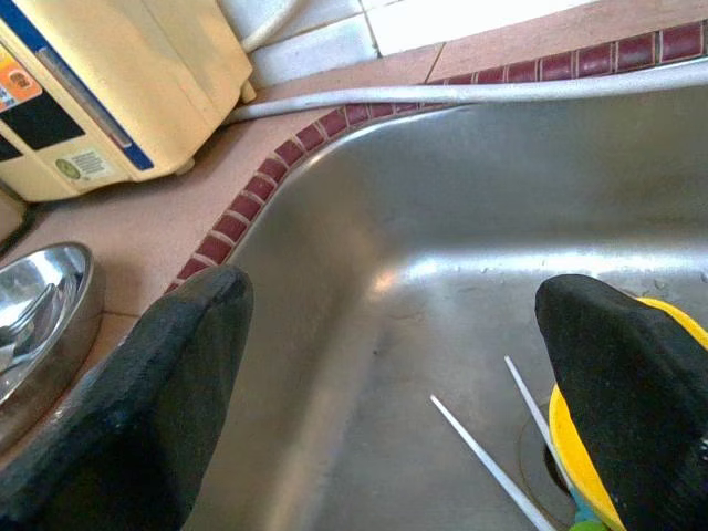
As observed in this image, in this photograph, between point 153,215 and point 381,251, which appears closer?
point 153,215

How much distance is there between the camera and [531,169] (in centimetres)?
28.3

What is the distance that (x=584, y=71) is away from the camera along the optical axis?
9.43 inches

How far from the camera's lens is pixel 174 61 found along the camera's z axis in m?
0.302

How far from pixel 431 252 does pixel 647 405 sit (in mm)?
299

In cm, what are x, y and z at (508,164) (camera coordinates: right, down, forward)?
(10.1, -6.3, 28.6)

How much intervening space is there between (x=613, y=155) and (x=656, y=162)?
0.023m

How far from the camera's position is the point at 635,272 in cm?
30.1

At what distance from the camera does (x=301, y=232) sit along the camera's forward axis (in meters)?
0.315

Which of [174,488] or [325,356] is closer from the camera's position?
[174,488]

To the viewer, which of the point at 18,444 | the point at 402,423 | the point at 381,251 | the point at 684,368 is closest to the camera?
the point at 684,368

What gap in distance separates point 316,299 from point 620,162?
0.718 feet

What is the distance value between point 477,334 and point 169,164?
25.3 cm

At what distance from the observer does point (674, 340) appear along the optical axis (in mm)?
66

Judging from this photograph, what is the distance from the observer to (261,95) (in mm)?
395

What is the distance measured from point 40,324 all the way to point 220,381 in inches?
9.57

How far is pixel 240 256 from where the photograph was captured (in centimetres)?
27.3

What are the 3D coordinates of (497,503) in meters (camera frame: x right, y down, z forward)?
(0.084, 0.141, 0.253)

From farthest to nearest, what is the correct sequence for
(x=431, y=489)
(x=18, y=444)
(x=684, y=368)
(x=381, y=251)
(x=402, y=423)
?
(x=381, y=251), (x=402, y=423), (x=431, y=489), (x=18, y=444), (x=684, y=368)

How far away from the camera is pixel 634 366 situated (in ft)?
0.221

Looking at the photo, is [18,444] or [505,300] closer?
[18,444]

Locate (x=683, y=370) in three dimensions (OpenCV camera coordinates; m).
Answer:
(0.046, 0.015, 0.061)

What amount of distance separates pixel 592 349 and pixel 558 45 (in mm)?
247
